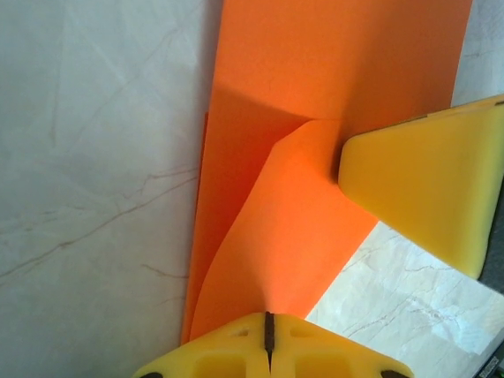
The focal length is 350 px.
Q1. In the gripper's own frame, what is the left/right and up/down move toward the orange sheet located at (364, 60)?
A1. right 1.0 in / up 2.6 in

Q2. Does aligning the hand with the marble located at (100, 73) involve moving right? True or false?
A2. false

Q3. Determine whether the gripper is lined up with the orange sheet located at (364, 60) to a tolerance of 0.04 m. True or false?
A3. false

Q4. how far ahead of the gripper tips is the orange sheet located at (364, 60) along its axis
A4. approximately 1.1 in

